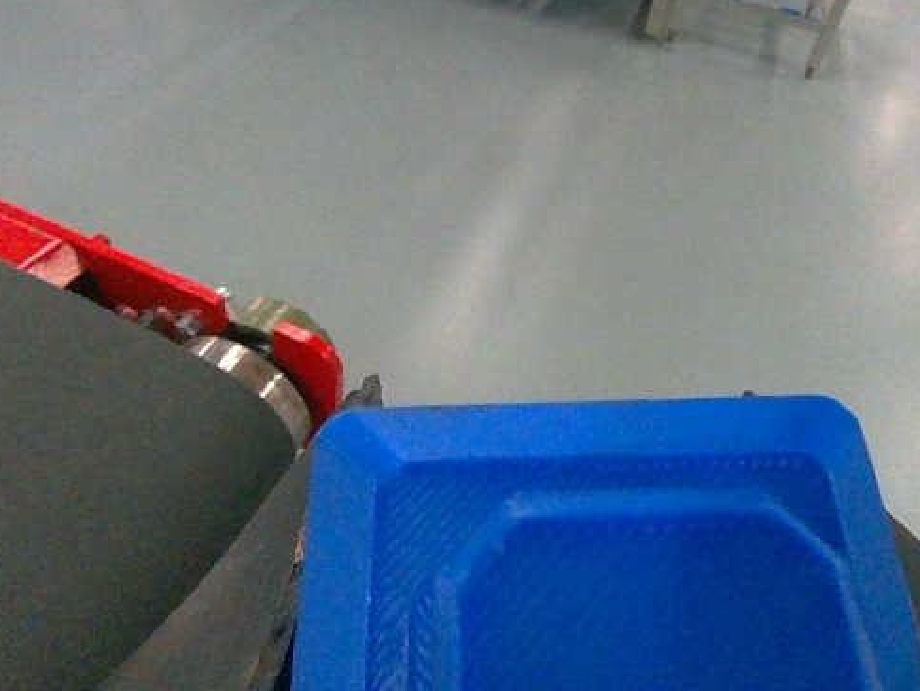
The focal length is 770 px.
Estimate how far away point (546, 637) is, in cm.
5.9
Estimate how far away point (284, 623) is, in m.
0.063
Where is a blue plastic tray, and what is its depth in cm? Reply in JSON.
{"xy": [657, 544], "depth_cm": 6.1}
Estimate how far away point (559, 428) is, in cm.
6.6
